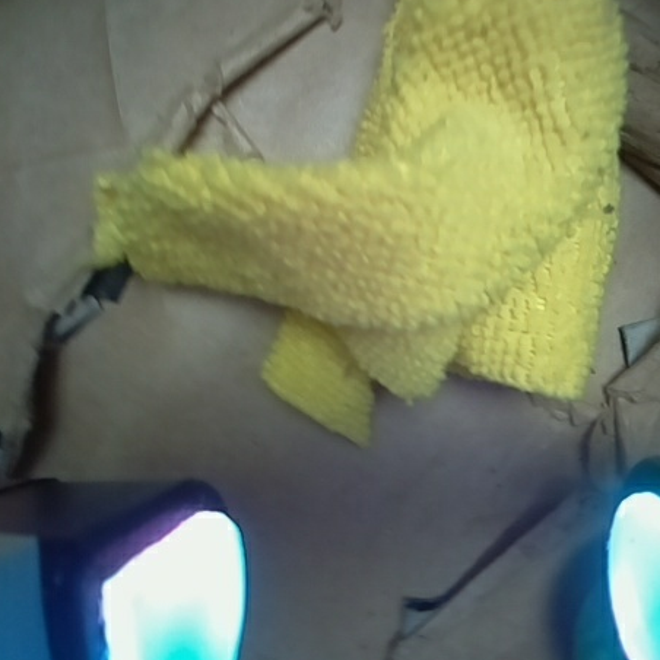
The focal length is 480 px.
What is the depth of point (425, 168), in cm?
5.4
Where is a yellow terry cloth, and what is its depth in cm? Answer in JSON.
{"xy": [450, 247], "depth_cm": 5.7}
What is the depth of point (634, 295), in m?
0.103
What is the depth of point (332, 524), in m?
0.105
